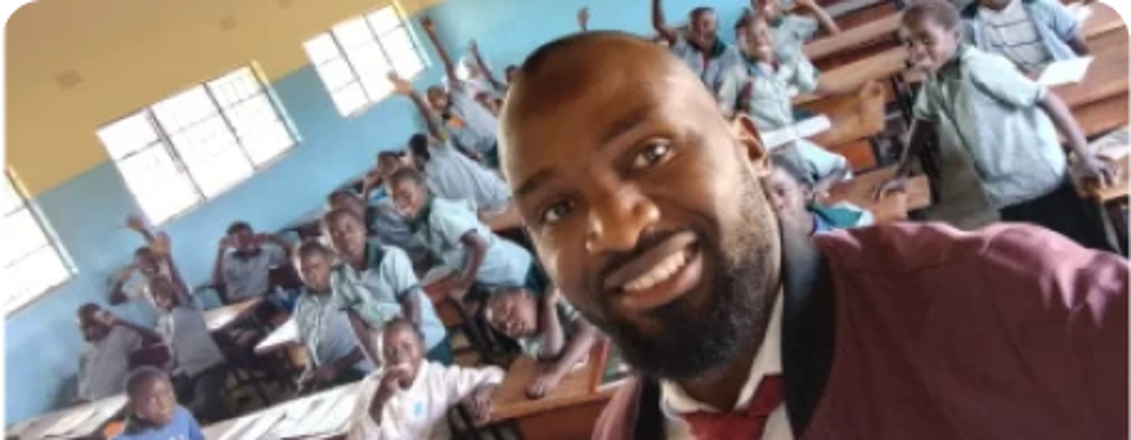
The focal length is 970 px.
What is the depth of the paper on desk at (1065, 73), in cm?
332.1
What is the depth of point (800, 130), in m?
3.697
